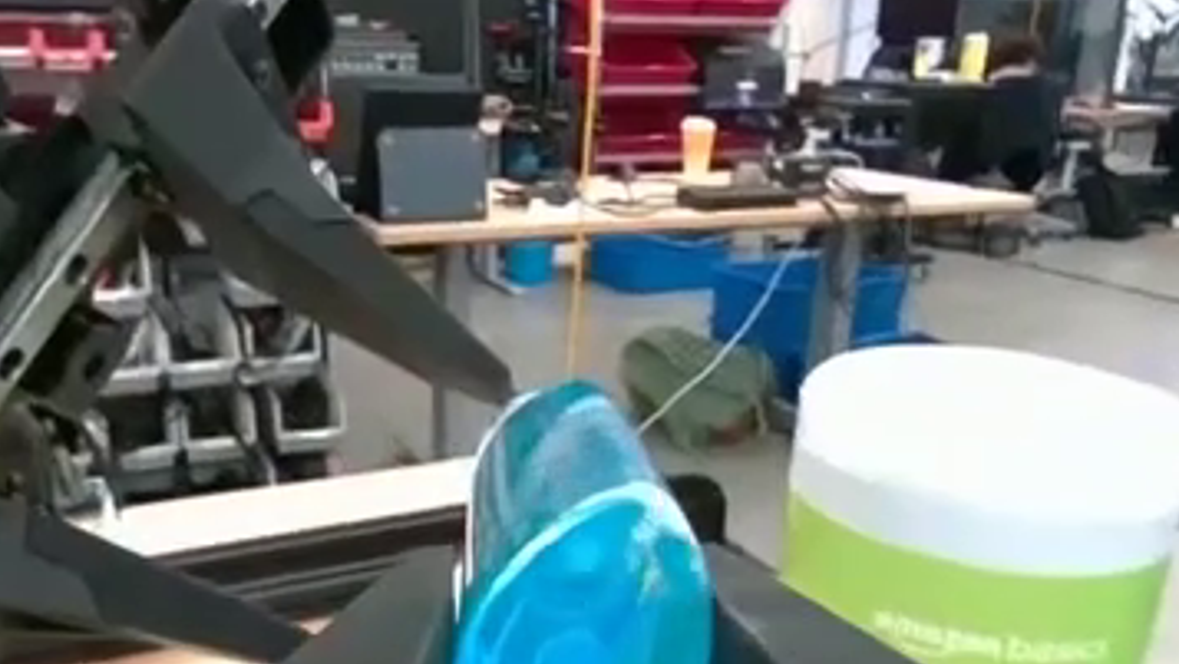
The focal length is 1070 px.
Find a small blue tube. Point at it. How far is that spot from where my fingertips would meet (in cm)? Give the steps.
Where the fingertips would meet: at (563, 585), depth ≈ 10.9 cm
Small blue tube: at (579, 645), depth ≈ 9.0 cm
Forward = object depth - fingertip depth = 9.0 - 10.9 = -1.9 cm
Right of the fingertips ≈ 0.0 cm
Down from the fingertips ≈ 0.2 cm
Total distance = √(forward² + right² + down²) = √((-1.9)² + 0.0² + 0.2²) = 1.9 cm
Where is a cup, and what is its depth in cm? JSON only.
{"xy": [698, 130], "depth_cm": 283.1}
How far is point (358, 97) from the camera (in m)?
2.122
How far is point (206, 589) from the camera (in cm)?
16.0
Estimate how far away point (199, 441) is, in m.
2.214
